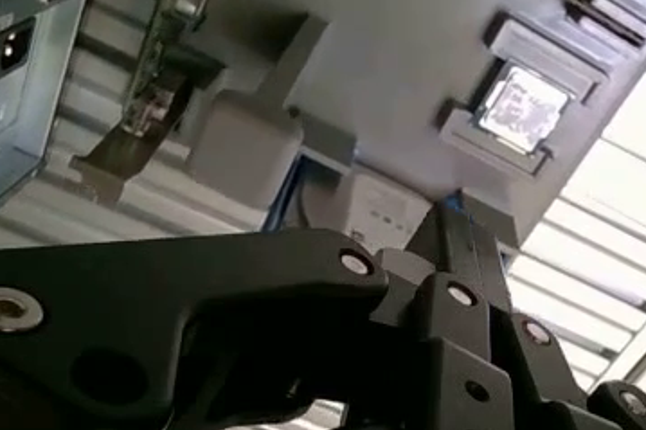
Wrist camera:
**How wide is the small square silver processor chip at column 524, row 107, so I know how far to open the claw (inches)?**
1.4 in

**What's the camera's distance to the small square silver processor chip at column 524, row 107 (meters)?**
0.337 m

